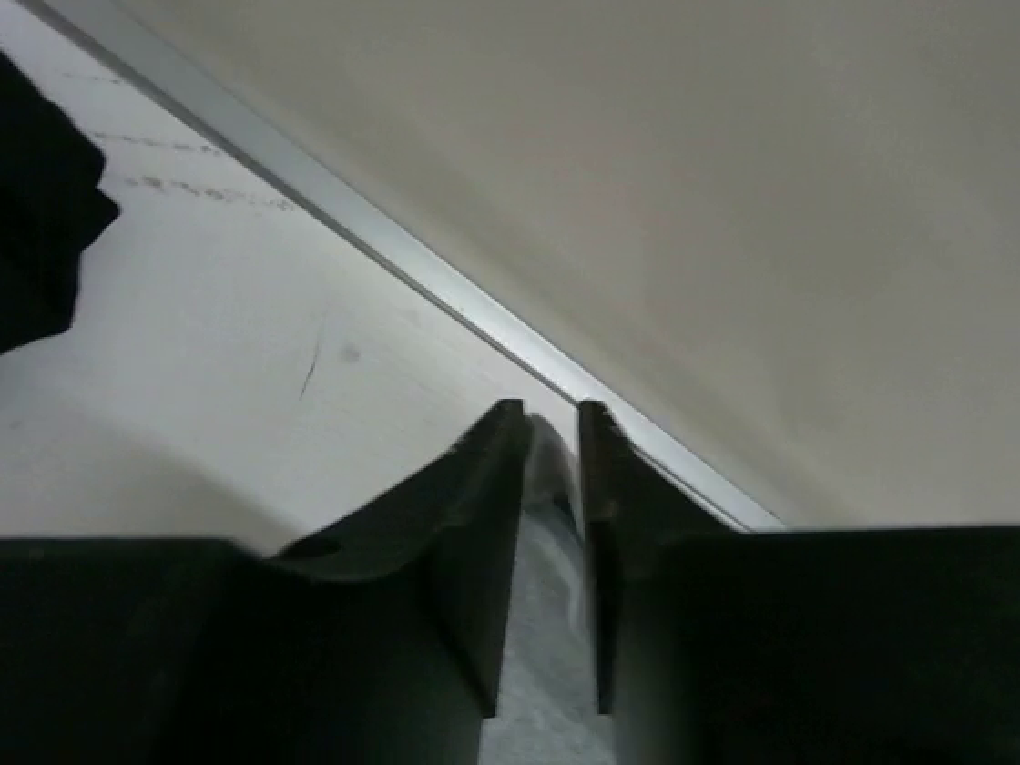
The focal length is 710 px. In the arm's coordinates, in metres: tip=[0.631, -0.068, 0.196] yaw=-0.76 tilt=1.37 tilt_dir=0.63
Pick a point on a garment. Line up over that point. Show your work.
Garment: at (55, 210)
Where the gripper would land: (262, 521)
Gap right in the image ~ -0.090 m
Gap up in the image ~ 0.086 m
Image right, in the arm's axes = (cos(yaw), sin(yaw)) = (cos(-0.76), sin(-0.76)) = (0.725, -0.689)
Image up, in the arm's axes = (-sin(yaw), cos(yaw)) = (0.689, 0.725)
Move = gap right * image right + gap up * image up = -0.090 * (0.725, -0.689) + 0.086 * (0.689, 0.725) = (-0.006, 0.124) m
New position = tip + move = (0.631, -0.068) + (-0.006, 0.124) = (0.625, 0.056) m
Distance to move = sqrt((-0.006)**2 + 0.124**2) = 0.124 m
Lined up to begin with (within 0.02 m)? 0.124 >= 0.02, so no
